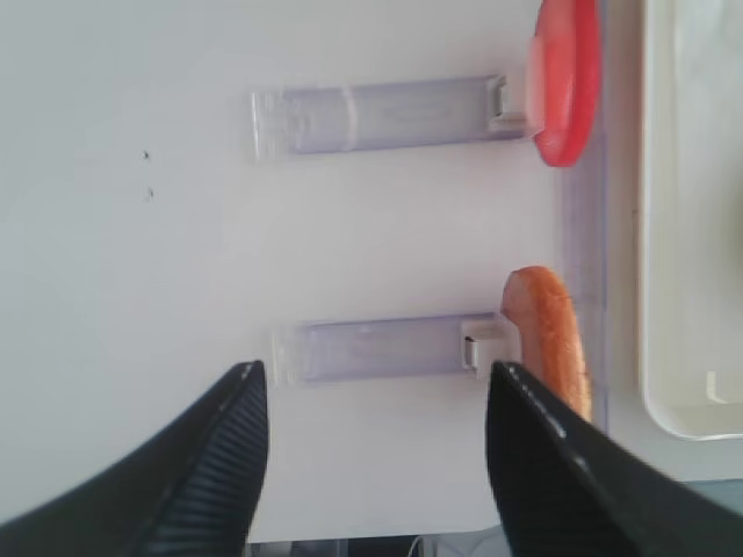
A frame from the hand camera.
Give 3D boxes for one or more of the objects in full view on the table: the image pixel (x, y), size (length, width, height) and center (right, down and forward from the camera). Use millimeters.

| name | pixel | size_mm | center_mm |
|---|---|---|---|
| clear plastic holder | [495, 107] | [145, 35, 56] | [8, -83, 277] |

